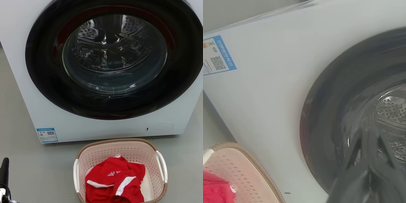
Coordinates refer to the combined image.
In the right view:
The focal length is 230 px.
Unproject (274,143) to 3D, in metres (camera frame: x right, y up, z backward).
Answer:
(-0.071, -0.104, -0.597)

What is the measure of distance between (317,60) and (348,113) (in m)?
0.113

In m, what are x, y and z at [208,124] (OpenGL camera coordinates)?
(-0.225, -0.058, -0.638)

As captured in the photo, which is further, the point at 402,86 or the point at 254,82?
the point at 254,82

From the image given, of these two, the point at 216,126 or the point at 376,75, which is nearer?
the point at 376,75

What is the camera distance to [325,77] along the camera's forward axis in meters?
0.409

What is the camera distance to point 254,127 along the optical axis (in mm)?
595

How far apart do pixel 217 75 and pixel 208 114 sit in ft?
0.435

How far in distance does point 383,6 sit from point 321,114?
21.8 cm

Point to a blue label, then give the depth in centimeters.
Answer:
(208,55), 54.0 centimeters

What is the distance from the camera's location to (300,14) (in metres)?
0.412

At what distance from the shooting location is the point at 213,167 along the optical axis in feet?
1.789

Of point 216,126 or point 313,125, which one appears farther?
point 216,126

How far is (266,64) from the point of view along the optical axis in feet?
1.603

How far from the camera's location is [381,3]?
0.345 metres

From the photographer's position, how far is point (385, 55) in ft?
1.152

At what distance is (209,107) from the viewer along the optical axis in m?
0.643

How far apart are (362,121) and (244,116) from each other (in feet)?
0.923
